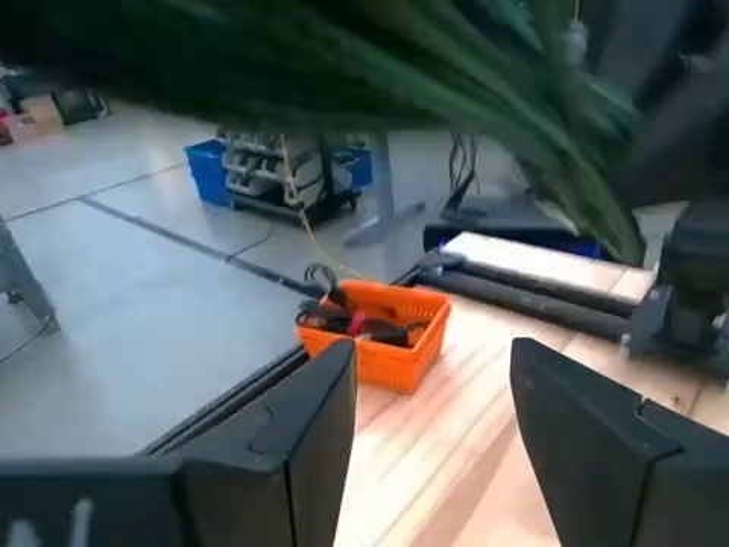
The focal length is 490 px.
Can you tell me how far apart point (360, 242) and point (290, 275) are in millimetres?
520

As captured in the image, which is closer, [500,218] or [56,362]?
[500,218]

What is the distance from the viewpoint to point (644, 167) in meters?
0.12

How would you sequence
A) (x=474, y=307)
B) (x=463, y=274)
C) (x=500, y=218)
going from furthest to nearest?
(x=500, y=218)
(x=463, y=274)
(x=474, y=307)

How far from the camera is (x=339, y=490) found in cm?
8.8

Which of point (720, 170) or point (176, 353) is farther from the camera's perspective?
point (176, 353)

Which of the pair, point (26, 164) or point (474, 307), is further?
point (26, 164)

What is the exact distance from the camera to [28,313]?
271.6cm

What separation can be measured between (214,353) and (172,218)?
1948 millimetres

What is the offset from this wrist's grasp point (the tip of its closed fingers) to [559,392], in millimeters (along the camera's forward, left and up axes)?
(-30, -16, 0)

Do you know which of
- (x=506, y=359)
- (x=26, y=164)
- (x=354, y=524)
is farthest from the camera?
(x=26, y=164)

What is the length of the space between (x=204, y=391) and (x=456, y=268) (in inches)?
59.05

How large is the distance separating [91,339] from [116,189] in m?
2.61

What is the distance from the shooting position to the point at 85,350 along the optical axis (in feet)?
7.64

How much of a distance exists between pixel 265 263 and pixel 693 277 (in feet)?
8.55

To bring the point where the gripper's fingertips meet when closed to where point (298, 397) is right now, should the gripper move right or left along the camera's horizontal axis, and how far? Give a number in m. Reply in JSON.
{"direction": "left", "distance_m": 0.027}

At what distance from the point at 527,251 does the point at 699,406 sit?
1.232 ft

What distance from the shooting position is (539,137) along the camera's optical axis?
111mm

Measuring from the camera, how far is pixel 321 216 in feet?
10.85

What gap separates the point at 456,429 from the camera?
0.49 m

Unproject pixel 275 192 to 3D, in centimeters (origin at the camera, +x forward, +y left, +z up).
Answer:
(341.5, 60.3, 55.6)

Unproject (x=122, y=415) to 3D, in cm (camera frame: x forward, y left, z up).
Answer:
(189.7, 91.3, -53.7)

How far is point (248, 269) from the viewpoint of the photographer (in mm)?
2858

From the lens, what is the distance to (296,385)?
82 mm

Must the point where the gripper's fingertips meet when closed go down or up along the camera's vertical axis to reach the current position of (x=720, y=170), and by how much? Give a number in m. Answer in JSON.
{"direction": "up", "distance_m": 0.050}

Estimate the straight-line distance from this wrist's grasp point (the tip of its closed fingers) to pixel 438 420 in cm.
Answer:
42.4

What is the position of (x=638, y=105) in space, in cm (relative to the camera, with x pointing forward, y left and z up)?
(13.5, -7.8, 4.8)
